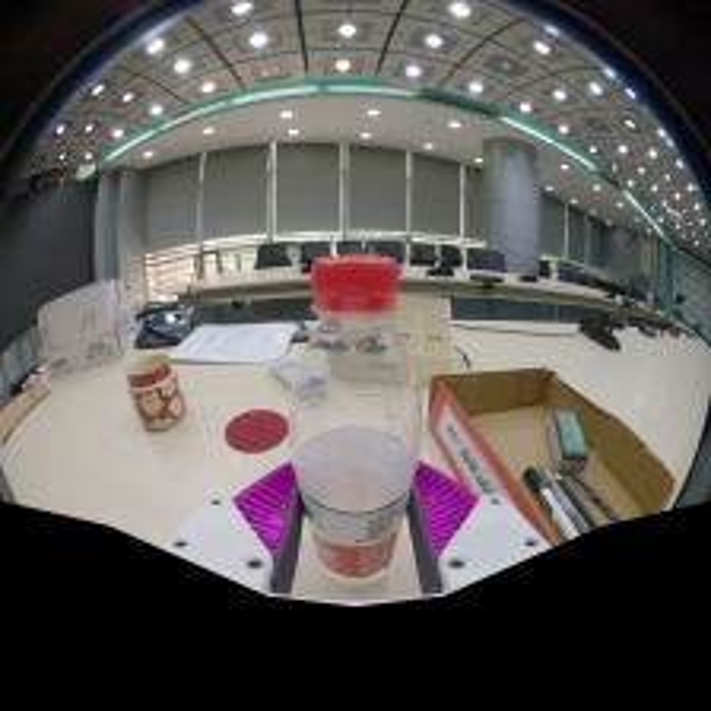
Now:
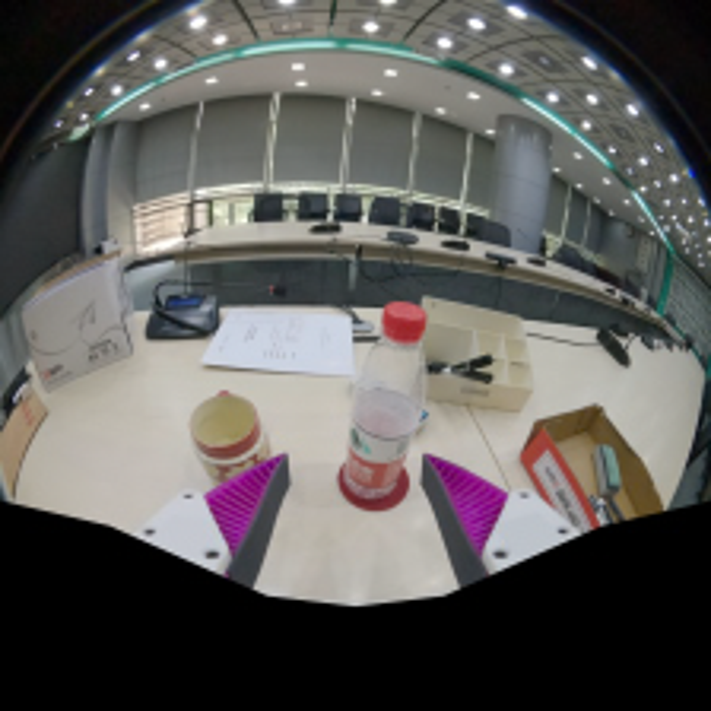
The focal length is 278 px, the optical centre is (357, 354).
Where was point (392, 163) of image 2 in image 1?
[389, 205]
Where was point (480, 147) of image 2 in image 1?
[472, 178]
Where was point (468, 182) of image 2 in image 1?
[465, 216]
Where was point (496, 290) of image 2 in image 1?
[490, 313]
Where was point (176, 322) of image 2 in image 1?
[157, 334]
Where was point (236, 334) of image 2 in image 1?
[199, 340]
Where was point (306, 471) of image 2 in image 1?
[207, 420]
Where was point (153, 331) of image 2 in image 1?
[141, 342]
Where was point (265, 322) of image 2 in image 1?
[225, 332]
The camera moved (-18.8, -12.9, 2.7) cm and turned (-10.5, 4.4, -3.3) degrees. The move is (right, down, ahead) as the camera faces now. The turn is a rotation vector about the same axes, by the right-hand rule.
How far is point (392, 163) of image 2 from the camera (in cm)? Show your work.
Match in image 1: (389, 205)
Lens distortion: too large to triangulate
Depth: about 422.9 cm
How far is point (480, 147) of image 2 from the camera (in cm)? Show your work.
Match in image 1: (472, 178)
Lens distortion: too large to triangulate
Depth: about 420.0 cm
